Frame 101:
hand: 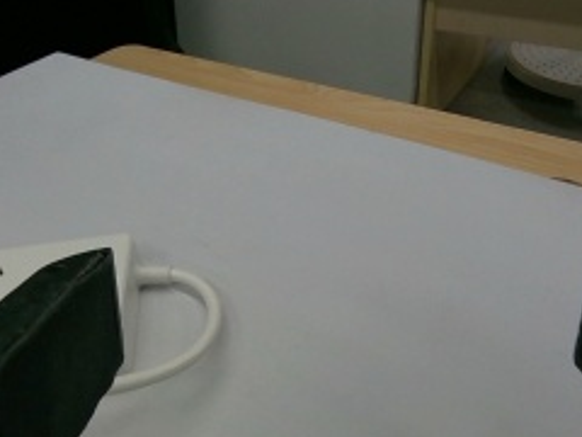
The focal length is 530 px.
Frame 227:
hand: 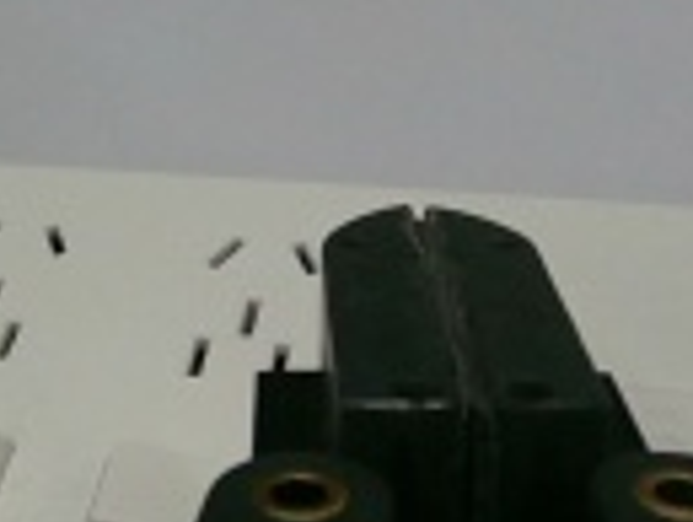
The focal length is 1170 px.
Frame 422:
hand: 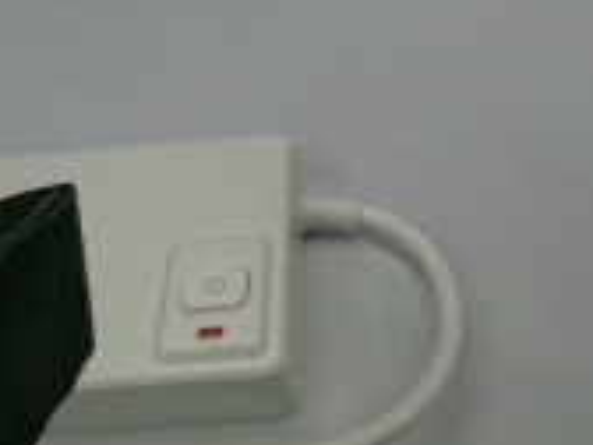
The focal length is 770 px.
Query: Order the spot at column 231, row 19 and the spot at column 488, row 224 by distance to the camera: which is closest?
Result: spot at column 488, row 224
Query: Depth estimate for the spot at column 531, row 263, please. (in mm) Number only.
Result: 230
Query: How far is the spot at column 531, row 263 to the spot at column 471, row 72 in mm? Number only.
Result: 92
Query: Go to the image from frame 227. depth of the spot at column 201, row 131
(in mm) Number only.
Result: 258
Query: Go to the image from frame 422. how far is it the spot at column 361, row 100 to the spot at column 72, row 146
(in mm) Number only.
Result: 109
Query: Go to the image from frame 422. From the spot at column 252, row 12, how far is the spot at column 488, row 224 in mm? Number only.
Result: 154
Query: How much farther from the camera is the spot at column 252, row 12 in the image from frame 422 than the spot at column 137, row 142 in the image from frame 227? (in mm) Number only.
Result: 78
